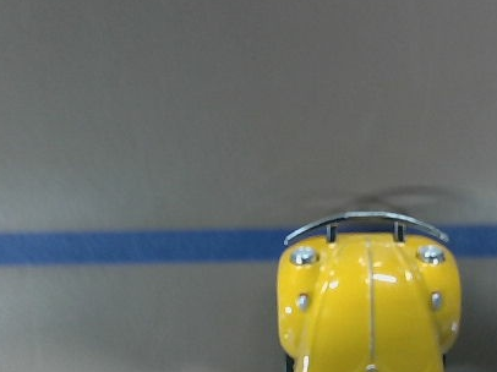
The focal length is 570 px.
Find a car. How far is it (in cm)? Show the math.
Pixel: (370, 297)
Endpoints: (291, 366), (442, 366)
Apparent span = 442 - 291 = 151 px
Real span: about 3.9 cm
Distance = focal length * real span / apparent span = 570 * 3.9 / 151 = 14.7 cm
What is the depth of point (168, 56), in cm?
16.5
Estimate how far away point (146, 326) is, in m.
0.177
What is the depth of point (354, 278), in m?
0.148
